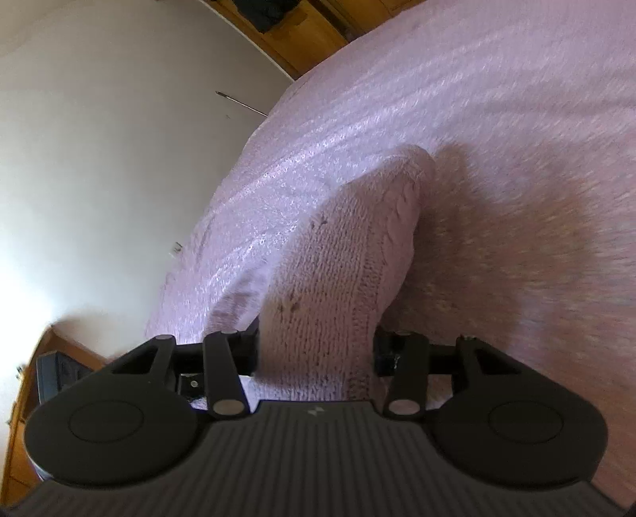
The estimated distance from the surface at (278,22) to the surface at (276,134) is 8.7 feet.
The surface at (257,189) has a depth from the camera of 2.1 feet.
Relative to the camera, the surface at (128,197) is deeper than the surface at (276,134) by 2.5 feet.
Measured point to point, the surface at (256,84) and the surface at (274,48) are 2.2 feet apart.
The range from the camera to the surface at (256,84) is 8.6 feet.
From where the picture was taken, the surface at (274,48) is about 9.1 feet away.
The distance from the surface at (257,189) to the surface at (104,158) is 5.3 feet.
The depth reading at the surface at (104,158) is 4.9 feet.
